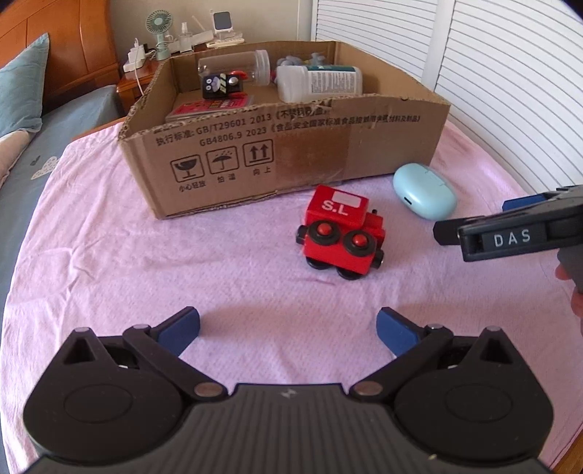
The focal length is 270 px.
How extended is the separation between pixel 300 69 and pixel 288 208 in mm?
153

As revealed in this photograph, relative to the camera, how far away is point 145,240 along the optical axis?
0.18 metres

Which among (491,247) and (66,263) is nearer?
(491,247)

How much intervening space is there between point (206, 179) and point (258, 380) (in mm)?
131

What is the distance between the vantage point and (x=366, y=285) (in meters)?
0.16

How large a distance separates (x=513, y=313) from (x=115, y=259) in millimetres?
301

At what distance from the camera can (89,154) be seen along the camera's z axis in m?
0.26

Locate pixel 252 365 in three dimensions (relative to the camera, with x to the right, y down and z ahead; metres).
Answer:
(-0.019, 0.065, 0.135)

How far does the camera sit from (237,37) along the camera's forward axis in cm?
79.8

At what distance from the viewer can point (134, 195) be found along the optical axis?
8.42 inches

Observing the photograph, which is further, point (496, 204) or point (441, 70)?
point (441, 70)

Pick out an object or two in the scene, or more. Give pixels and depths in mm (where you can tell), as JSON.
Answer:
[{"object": "clear jar", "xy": [232, 66]}, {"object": "light blue oval case", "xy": [425, 196], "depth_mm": 187}, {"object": "cardboard box", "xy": [292, 146], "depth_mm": 175}, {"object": "red toy train", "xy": [343, 237], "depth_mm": 154}]

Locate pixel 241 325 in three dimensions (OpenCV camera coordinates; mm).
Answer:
(-27, 45, 149)

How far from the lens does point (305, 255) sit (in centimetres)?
16.2

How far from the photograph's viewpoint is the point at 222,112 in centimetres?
14.4

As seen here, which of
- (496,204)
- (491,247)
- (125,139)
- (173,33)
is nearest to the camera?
(491,247)

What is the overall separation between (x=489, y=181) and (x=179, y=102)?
0.39 metres

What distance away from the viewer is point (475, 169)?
0.25 metres
